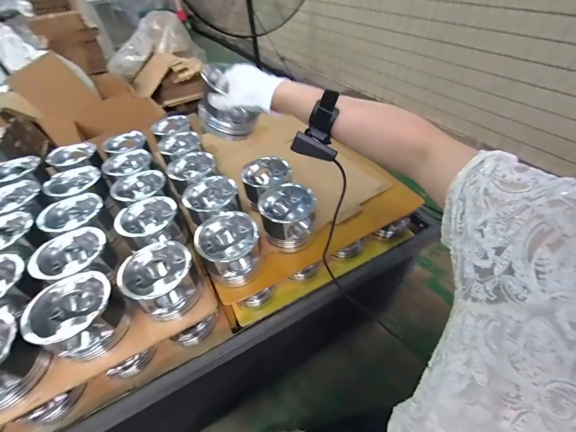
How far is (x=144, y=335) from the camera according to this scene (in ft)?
1.53

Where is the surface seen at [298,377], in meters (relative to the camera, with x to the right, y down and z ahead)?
(0.043, 0.655, 1.065)

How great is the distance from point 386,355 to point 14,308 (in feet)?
3.80

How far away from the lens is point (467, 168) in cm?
27.0

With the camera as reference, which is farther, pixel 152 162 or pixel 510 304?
pixel 152 162

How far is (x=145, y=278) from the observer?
468mm

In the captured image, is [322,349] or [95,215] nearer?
[95,215]

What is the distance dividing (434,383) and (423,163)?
248mm

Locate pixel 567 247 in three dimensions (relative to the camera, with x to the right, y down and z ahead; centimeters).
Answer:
(19.0, 2.1, 17.9)

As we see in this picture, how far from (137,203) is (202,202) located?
13.4 cm

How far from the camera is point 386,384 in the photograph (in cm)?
106.2

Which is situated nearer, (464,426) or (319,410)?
(464,426)

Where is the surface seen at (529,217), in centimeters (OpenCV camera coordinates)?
(19.1, 0.1, 20.8)

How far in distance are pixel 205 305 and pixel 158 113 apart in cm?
157.9

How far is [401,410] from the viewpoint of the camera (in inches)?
14.57

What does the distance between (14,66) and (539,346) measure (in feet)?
8.76

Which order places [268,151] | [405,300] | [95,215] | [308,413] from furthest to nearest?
[405,300] → [308,413] → [268,151] → [95,215]

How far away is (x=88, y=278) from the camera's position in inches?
17.14

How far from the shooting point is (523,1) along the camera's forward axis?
0.21m

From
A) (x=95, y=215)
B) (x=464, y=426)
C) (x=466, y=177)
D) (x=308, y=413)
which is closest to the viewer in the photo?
(x=464, y=426)

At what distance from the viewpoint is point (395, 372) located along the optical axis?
1.07 m

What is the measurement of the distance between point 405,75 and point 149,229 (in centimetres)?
60.6

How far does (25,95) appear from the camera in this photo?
5.558 feet
